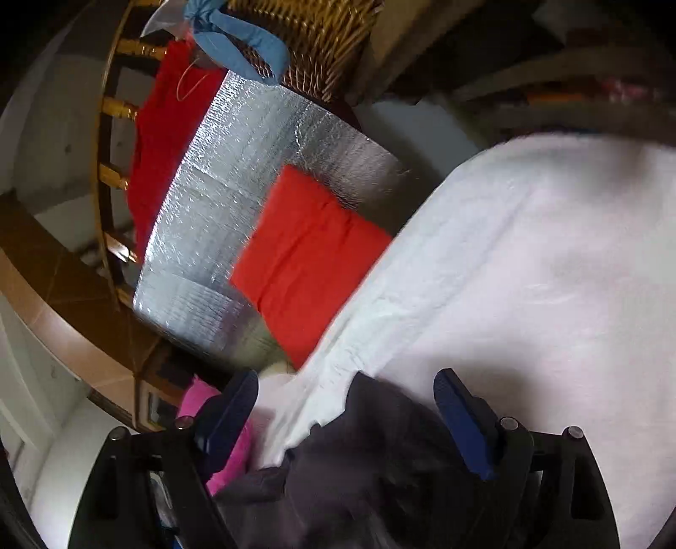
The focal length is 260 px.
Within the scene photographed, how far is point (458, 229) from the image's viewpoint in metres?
0.352

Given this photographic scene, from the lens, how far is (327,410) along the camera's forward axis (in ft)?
1.338

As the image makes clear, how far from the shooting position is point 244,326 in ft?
2.927

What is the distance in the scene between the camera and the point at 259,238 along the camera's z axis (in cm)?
70.8

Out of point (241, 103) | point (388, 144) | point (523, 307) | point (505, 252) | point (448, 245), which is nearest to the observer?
point (523, 307)

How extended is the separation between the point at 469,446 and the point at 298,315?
0.590 meters

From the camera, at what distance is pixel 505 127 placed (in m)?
0.520

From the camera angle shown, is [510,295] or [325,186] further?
[325,186]

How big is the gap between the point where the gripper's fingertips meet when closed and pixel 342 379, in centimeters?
30.8

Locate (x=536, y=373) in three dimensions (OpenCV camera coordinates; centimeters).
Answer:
(15.8, 6.2, 16.1)

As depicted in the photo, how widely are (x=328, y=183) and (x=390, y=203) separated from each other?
18.9cm

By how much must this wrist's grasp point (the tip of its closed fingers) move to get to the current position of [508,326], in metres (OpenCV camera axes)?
(0.156, -0.008, 0.080)

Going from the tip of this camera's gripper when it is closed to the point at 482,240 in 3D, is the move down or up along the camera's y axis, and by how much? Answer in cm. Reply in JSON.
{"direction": "up", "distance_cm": 10.8}

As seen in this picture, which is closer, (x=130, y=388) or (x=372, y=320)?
(x=372, y=320)

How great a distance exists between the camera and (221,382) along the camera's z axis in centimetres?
94.3

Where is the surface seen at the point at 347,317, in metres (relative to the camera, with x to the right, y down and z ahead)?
(0.010, 0.041, 0.519)

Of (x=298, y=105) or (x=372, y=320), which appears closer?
(x=372, y=320)

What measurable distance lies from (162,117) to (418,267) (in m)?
0.861

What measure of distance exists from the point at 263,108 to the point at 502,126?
0.675m

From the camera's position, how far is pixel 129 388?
723 millimetres

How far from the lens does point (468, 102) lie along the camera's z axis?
1.724 ft

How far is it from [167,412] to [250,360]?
1.430ft

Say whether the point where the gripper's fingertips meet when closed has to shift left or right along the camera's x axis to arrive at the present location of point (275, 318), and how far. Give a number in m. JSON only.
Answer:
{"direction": "left", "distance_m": 0.185}

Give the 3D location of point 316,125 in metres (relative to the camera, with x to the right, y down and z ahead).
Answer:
(-0.068, -0.456, 0.581)

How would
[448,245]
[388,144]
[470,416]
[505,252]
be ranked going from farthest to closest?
[388,144] > [448,245] > [505,252] > [470,416]

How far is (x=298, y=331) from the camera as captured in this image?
2.111 feet

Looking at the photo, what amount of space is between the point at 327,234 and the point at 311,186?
150mm
